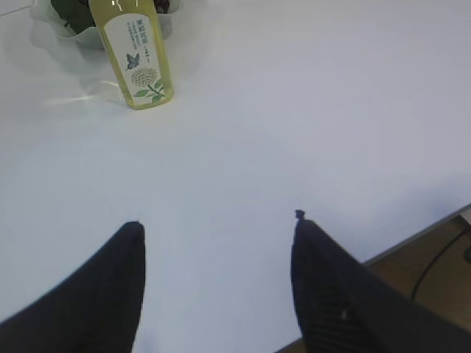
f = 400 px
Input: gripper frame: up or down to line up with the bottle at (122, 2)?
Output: up
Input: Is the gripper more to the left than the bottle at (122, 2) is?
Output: no
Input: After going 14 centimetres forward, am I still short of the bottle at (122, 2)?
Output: yes
